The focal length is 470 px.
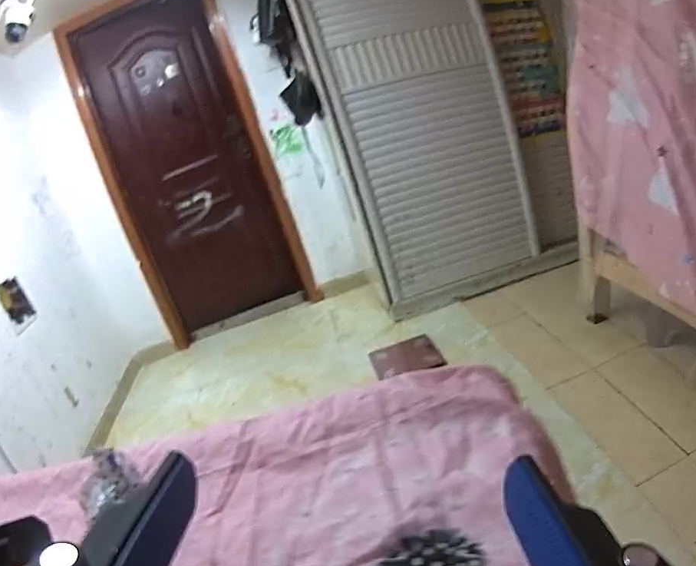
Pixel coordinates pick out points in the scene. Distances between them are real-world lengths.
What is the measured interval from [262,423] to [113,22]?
273.5cm

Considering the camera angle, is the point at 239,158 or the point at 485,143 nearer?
the point at 485,143

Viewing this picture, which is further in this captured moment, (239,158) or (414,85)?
(239,158)

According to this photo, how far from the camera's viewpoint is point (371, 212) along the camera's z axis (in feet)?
6.537

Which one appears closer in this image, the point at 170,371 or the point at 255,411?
the point at 255,411

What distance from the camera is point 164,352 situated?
267.2 cm

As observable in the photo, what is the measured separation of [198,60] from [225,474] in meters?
2.581

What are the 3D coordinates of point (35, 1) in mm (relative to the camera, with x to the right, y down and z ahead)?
(-1419, -1371, 1539)

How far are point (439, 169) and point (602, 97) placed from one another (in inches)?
32.82

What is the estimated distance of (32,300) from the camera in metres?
1.762

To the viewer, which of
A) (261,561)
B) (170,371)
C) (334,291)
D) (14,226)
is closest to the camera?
(261,561)

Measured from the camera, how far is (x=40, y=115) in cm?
213.0

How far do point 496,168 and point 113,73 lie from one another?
209.3 centimetres

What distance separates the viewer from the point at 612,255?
1.425 metres

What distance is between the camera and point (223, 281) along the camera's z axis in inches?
105.77

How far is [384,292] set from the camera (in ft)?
7.063

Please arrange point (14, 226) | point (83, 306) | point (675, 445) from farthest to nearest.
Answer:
1. point (83, 306)
2. point (14, 226)
3. point (675, 445)

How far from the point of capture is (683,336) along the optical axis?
1241 millimetres

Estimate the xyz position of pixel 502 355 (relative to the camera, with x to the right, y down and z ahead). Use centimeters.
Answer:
(56.7, 25.5, 165.7)

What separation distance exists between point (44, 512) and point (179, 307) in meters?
2.479

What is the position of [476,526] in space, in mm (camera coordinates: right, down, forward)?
(63, 117, 202)

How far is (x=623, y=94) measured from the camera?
1161 mm

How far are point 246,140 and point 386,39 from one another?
1.051 meters
